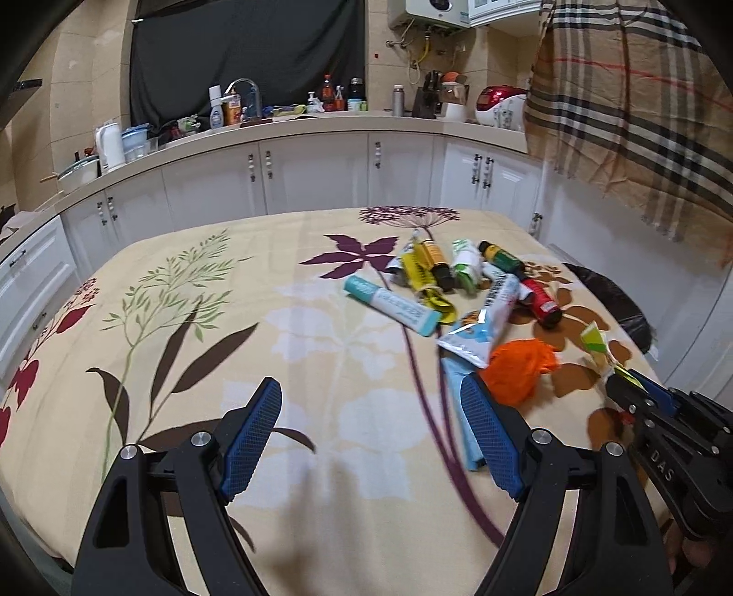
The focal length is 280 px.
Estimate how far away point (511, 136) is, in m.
0.66
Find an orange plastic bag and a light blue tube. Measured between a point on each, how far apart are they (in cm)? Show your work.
Orange plastic bag: at (517, 363), depth ≈ 14.5 cm
Light blue tube: at (413, 315), depth ≈ 22.9 cm
Offset in the image plane ≈ 5.7 cm
Depth offset = 22.9 - 14.5 = 8.4 cm
Distance = √(offset in the image plane² + depth offset²) = √(5.7² + 8.4²) = 10.2 cm
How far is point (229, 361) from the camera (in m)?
0.19
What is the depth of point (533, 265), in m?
0.32
